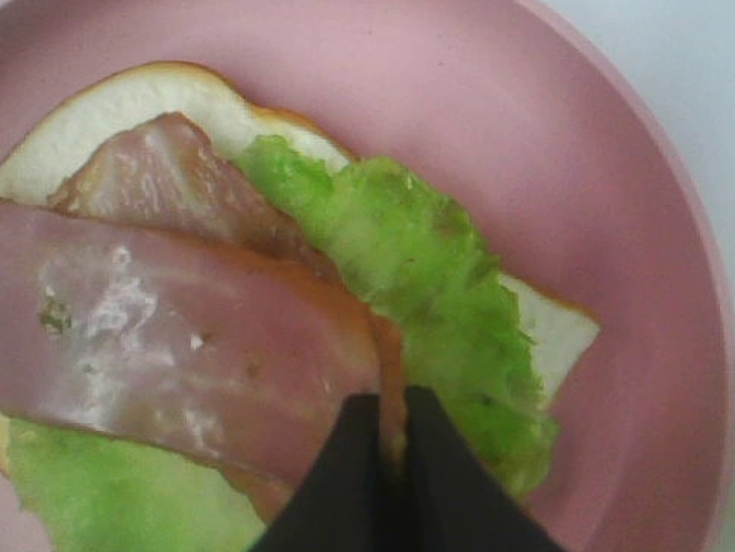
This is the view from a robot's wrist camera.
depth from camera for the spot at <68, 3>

16.4 centimeters

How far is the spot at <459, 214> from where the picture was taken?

16.9 centimeters

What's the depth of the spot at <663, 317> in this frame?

18.4 centimeters

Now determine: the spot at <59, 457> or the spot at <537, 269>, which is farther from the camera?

the spot at <537, 269>

